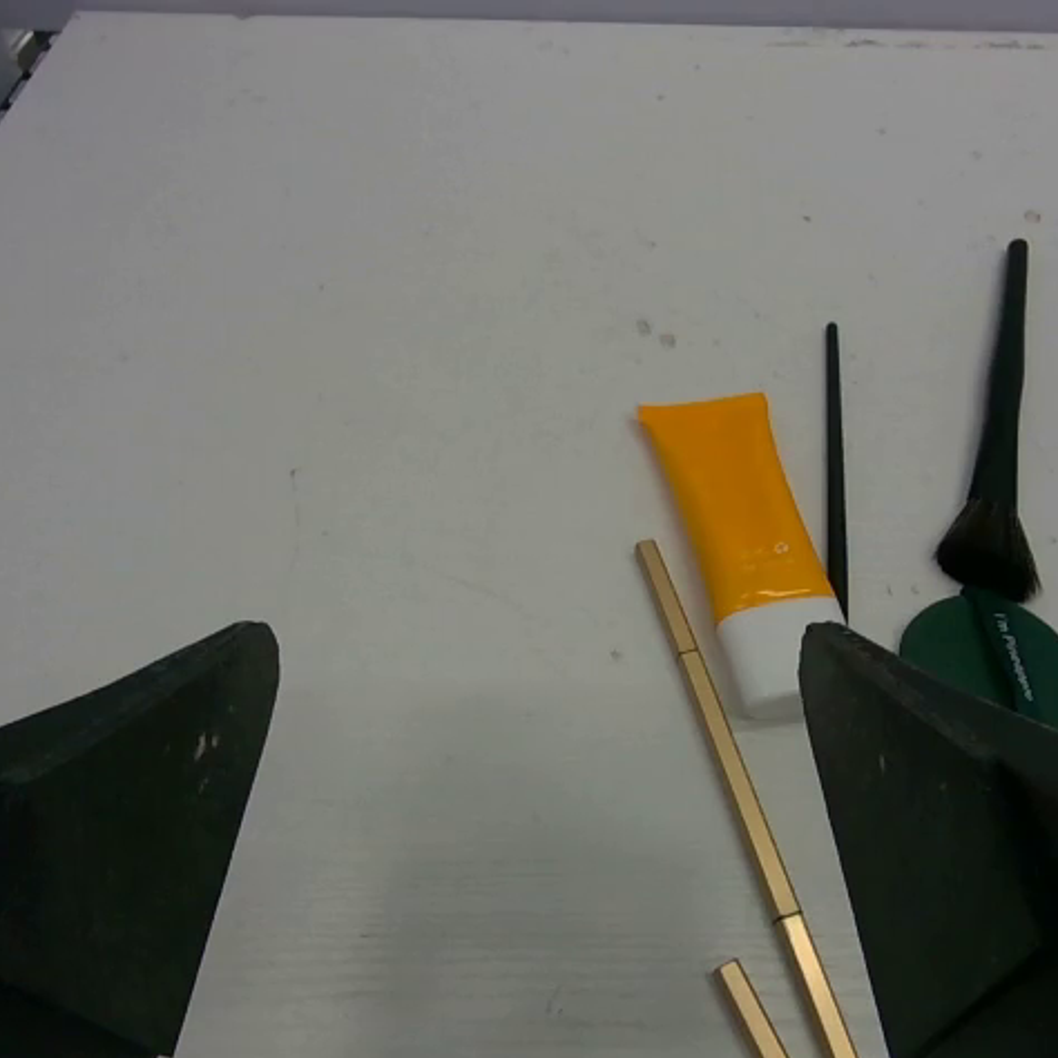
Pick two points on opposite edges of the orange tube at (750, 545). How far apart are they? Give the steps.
Physical size ≈ 3.4 cm
Edge pixels: (699, 564), (804, 526)
Apparent size = √((804 - 699)² + (564 - 526)²) = 112 px
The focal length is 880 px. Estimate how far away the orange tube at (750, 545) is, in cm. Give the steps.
Depth = focal length · physical size / apparent size = 880 · 3.4 / 112 = 26.7 cm
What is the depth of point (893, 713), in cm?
10.7
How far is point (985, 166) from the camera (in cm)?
39.0
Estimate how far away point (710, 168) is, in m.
0.39
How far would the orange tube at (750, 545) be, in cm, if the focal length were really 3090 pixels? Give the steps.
Depth = focal length · physical size / apparent size = 3090 · 3.4 / 112 = 93.8 cm
